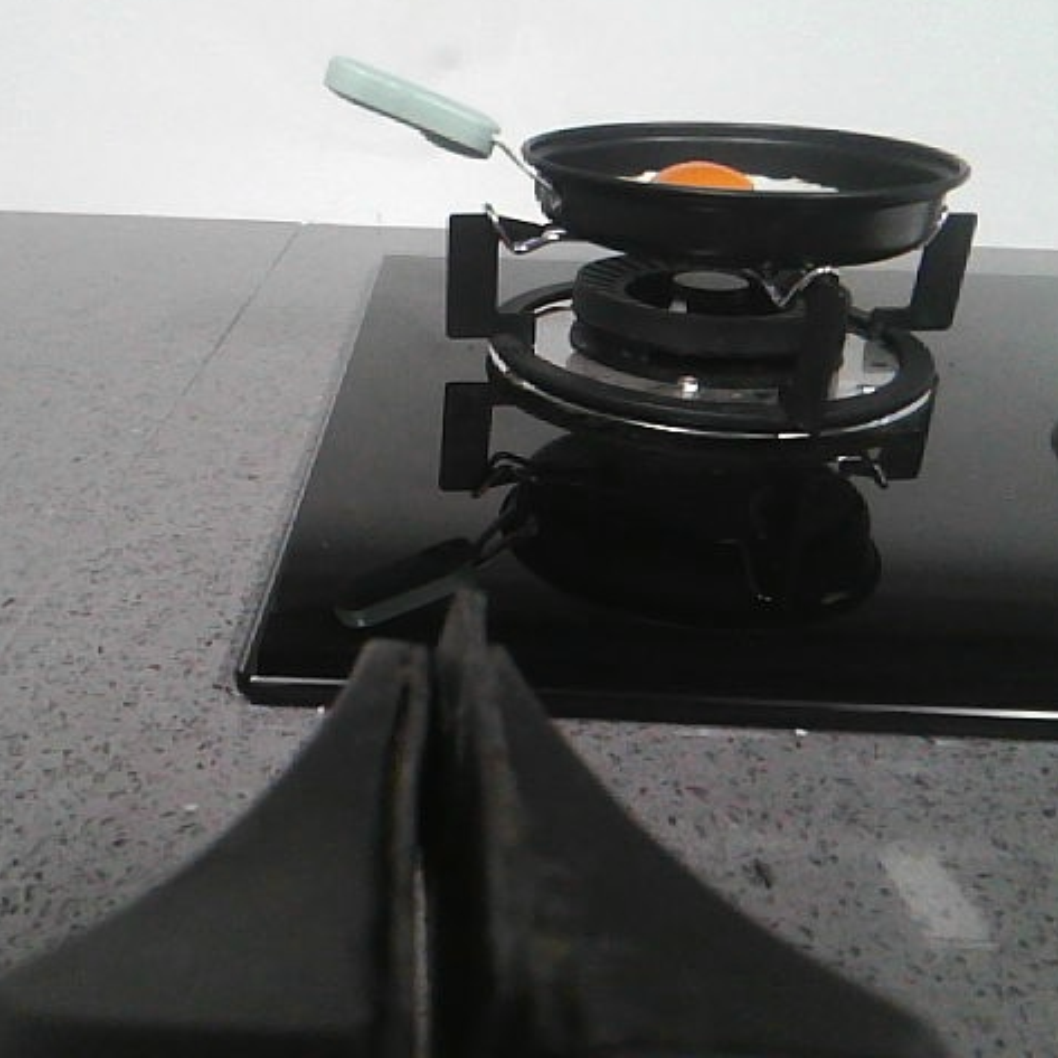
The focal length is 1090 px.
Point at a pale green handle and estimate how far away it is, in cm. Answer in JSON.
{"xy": [412, 101], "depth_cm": 38.0}
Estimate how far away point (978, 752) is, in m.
0.244
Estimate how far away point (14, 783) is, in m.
0.225
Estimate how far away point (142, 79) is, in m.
0.684
